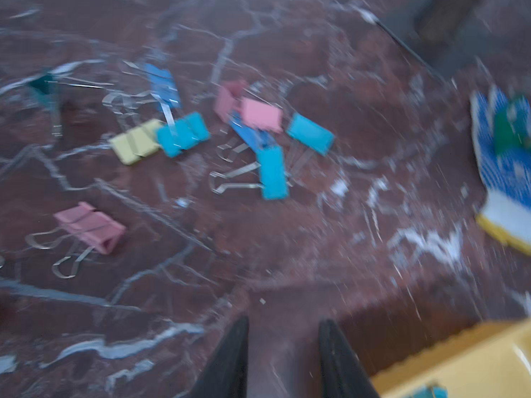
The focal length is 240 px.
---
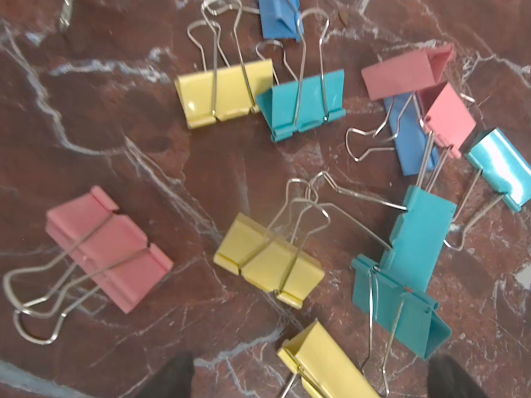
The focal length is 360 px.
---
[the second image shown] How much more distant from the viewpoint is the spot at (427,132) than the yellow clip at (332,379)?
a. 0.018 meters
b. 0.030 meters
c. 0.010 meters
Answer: b. 0.030 meters
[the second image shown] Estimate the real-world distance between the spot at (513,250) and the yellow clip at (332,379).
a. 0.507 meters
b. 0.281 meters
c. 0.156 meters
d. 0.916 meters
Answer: c. 0.156 meters
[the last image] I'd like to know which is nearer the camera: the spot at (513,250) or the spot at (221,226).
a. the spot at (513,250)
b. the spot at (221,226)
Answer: b. the spot at (221,226)
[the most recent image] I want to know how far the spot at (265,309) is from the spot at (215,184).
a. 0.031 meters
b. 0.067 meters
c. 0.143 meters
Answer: b. 0.067 meters
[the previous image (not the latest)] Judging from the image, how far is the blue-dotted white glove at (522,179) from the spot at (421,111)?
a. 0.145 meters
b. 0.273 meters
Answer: a. 0.145 meters
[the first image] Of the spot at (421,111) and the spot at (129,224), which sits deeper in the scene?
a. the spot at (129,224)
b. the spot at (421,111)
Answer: b. the spot at (421,111)
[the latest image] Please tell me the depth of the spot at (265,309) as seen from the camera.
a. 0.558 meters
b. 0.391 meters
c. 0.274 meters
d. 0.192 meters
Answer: d. 0.192 meters
